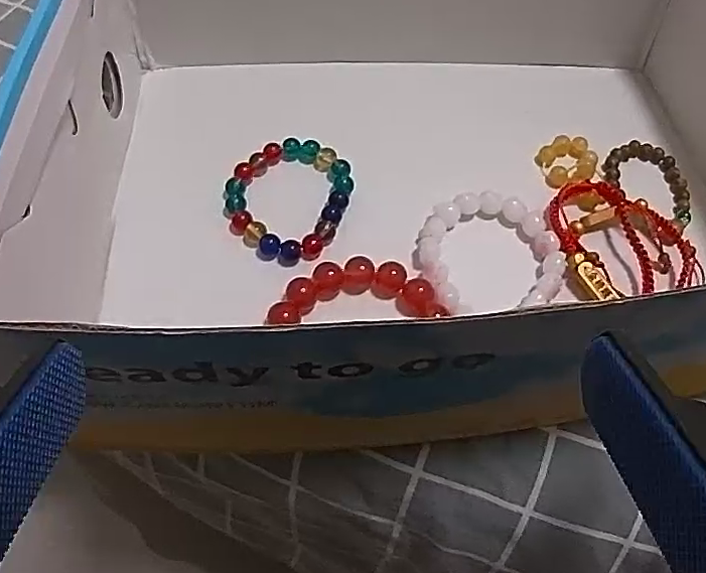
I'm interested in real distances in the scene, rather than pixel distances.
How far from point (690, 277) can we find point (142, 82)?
12.63 inches

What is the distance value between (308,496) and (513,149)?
0.671 ft

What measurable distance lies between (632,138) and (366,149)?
0.161 metres

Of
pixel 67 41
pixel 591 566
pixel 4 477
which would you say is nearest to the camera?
pixel 4 477

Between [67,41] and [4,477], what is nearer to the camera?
[4,477]

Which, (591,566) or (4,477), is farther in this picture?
(591,566)

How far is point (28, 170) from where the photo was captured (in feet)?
0.598

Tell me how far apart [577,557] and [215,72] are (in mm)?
316

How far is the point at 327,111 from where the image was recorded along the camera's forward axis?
0.328m

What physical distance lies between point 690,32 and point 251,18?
26.1cm

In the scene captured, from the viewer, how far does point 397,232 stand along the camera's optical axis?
0.289m

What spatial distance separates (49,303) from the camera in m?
0.204

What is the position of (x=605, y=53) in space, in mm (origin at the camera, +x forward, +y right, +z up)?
(358, 167, 145)

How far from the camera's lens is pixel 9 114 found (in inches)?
6.53

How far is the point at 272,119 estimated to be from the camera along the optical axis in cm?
32.2

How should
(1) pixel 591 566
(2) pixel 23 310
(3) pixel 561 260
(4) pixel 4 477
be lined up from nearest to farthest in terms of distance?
1. (4) pixel 4 477
2. (2) pixel 23 310
3. (1) pixel 591 566
4. (3) pixel 561 260

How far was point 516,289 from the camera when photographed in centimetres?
27.5

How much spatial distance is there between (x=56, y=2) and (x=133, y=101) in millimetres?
123

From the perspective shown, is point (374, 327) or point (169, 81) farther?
point (169, 81)

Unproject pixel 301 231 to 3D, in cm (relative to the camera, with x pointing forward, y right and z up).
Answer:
(28.6, -2.4, 2.6)

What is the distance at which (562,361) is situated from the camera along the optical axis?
171 mm

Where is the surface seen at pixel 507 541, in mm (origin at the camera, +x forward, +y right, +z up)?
(239, 64, -108)

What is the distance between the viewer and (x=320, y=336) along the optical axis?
0.454 ft
